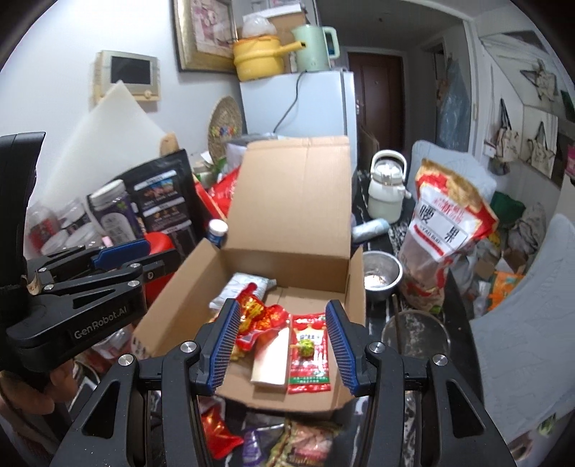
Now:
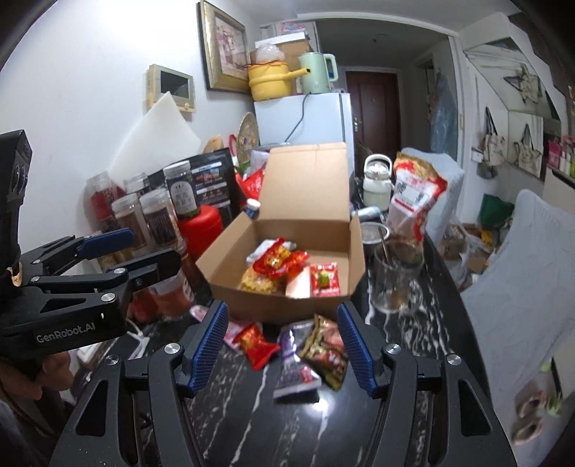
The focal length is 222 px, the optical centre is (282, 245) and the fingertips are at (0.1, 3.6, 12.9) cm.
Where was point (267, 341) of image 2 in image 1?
[229, 429]
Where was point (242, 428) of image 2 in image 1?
out of view
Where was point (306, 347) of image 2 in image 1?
[272, 458]
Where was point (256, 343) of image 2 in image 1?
[214, 436]
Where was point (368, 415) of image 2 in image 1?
out of view
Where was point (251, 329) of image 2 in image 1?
[209, 416]
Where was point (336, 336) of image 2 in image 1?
[311, 446]
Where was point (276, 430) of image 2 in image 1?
out of view
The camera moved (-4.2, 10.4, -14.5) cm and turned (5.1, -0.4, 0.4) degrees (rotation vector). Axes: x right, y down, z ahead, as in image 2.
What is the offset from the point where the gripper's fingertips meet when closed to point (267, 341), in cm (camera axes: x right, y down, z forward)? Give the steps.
In image 1: (229, 429)
Lens distortion: too large to triangulate
Estimated depth ≈ 34.6 cm
Right of the camera ≈ -2.6 cm
Down from the camera ≈ 16.0 cm
Offset = (right, down, depth) - fingertips = (-2.6, 16.0, 34.6) - (0.1, 3.6, 12.9) = (-2.7, 12.4, 21.7) cm
Would closing now pinch that exact spot? no
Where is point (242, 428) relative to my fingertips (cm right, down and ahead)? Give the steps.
In image 1: out of view, so can't triangulate
Estimated depth ≈ 21.6 cm
Right of the camera ≈ -5.4 cm
Down from the camera ≈ 24.4 cm
Offset = (right, down, depth) - fingertips = (-5.4, 24.4, 21.6) - (0.1, 3.6, 12.9) = (-5.5, 20.8, 8.7) cm
Would closing now pinch that exact spot? no
